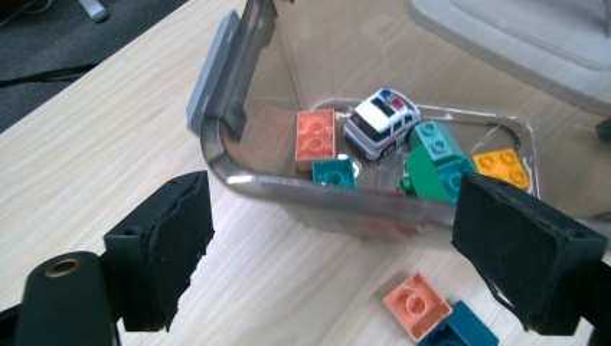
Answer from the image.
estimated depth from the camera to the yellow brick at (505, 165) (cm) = 23.2
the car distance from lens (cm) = 23.6
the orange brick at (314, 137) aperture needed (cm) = 3.2
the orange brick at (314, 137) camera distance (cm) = 25.9
